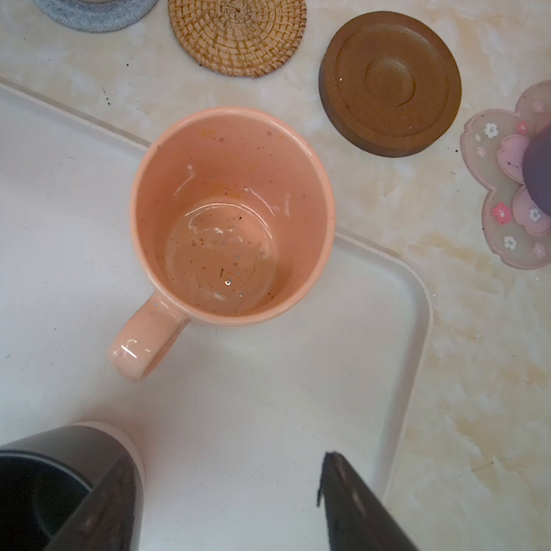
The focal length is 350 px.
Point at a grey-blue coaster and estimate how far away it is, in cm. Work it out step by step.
Location: (81, 15)
Opposite edges: (38, 8), (157, 0)
Apparent span = sqrt((157 - 38)^2 + (8 - 0)^2) = 119 px
Physical span ≈ 9.0 cm
Distance from the camera = focal length * physical span / apparent span = 350 * 9.0 / 119 = 26.5 cm
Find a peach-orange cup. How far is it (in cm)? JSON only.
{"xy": [231, 190], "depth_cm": 22.1}
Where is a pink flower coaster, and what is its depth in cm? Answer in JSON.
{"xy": [525, 236], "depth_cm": 26.8}
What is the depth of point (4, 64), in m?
0.257
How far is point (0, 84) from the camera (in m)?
0.246
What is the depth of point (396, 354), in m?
0.241
